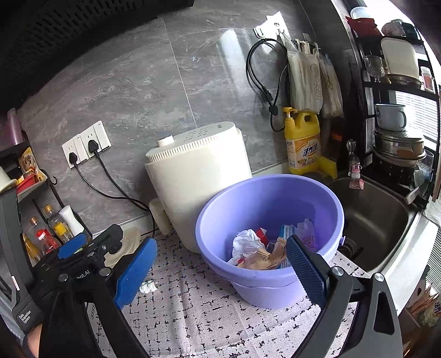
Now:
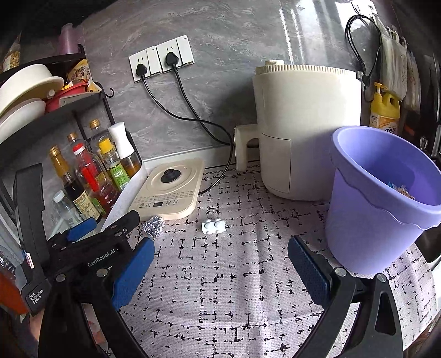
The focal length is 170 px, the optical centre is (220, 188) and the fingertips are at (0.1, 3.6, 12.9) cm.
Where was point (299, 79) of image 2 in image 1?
[175, 162]
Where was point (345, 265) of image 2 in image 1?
[254, 304]
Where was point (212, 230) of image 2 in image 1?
[147, 290]
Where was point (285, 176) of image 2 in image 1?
[192, 239]
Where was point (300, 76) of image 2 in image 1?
[176, 160]
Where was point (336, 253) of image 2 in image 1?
[242, 296]
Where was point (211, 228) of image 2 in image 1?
[146, 289]
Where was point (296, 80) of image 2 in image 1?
[173, 164]
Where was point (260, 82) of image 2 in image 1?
[148, 171]
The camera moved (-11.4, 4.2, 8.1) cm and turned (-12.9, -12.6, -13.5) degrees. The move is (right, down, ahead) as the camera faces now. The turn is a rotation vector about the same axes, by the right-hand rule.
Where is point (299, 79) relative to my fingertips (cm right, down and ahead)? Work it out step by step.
In image 1: (175, 162)
Lens distortion: too large to triangulate
Depth ≈ 18.0 cm
Right of the camera ≈ 11.0 cm
Down from the camera ≈ -15.3 cm
From the fingertips = (right, down, depth) - fingertips = (11.0, -15.3, 18.0) - (0.1, 3.6, 12.9) = (10.9, -18.9, 5.1) cm
Between the fingers? no
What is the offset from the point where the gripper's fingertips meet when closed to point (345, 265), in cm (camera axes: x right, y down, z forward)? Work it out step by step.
In image 1: (254, 304)
Lens distortion: too large to triangulate
Depth ≈ 17.8 cm
Right of the camera ≈ 18.3 cm
Down from the camera ≈ 11.3 cm
From the fingertips = (right, down, depth) - fingertips = (18.3, 11.3, 17.8) - (0.1, 3.6, 12.9) = (18.2, 7.7, 4.9) cm
Between the fingers? no
